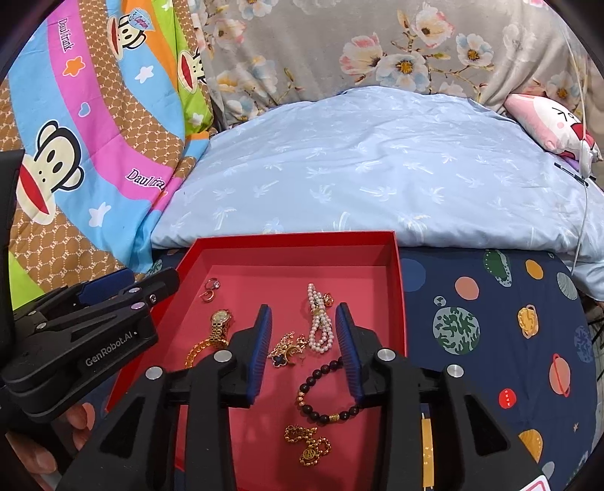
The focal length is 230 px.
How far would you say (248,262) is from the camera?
0.294 meters

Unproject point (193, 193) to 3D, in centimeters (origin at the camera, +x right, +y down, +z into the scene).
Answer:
(-22.1, -12.3, 42.5)

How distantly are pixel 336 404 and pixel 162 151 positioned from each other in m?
0.635

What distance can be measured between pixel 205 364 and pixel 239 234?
0.242 metres

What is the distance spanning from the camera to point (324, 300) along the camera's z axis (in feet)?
0.754

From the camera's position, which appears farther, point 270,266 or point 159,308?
point 270,266

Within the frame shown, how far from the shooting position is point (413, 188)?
11.76 inches

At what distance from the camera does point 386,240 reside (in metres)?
0.230

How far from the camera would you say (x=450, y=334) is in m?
0.178

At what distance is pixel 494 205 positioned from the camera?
0.246 m

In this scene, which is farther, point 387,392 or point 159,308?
point 159,308

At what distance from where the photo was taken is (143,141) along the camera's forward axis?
1.479ft

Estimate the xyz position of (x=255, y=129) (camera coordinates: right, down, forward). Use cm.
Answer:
(-16.6, -43.3, 71.9)

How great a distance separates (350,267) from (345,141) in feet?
1.151

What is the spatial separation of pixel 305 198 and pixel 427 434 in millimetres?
313

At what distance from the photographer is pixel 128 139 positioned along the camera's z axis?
427mm
